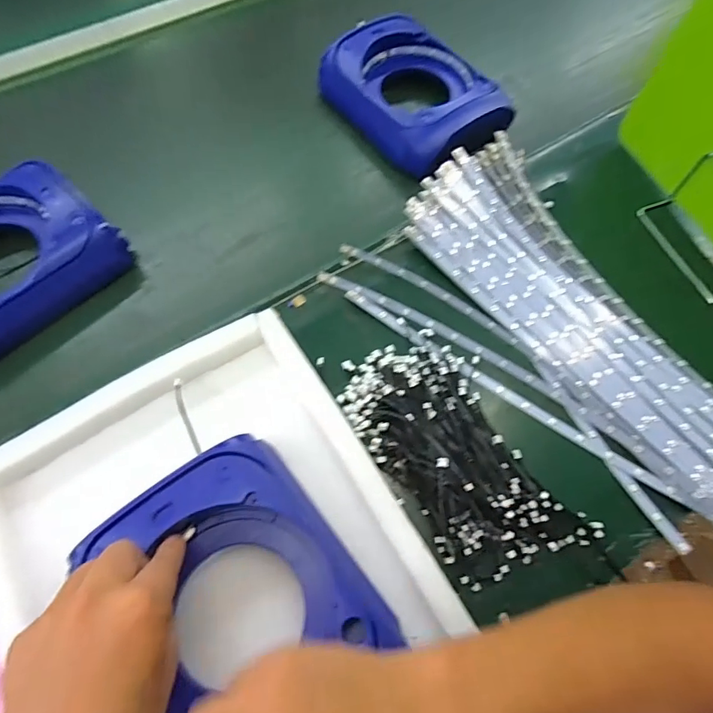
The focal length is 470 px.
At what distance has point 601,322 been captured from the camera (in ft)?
1.526

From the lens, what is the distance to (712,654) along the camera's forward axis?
27.4 cm

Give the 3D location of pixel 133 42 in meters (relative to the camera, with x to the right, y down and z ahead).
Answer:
(-0.373, -0.525, 0.791)

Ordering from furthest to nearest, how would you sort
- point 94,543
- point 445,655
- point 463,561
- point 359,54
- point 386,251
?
point 359,54, point 386,251, point 463,561, point 94,543, point 445,655

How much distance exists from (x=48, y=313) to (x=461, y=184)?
0.459 m

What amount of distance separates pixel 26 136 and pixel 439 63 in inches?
25.58

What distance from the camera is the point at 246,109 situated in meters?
0.910

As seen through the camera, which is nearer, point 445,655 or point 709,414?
point 445,655

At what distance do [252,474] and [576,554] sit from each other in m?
0.280

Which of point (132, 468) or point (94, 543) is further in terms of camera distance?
point (132, 468)

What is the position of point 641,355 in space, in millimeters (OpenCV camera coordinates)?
(272, -1, 445)

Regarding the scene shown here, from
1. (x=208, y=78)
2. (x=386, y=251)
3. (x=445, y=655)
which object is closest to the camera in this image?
(x=445, y=655)

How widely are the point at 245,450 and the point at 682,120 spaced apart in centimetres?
60.2

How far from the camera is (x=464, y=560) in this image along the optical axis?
386mm

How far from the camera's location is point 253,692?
0.235m

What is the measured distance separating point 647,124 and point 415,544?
577mm

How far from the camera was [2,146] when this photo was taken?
2.418 feet

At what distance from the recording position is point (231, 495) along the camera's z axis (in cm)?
35.0

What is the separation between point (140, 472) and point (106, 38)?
2.401 feet

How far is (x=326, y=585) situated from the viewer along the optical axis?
1.098 feet

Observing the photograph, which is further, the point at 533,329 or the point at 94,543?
the point at 533,329

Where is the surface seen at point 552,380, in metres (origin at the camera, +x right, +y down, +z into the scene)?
(0.194, 0.024, 0.463)

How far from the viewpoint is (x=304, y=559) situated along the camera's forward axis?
1.148 ft
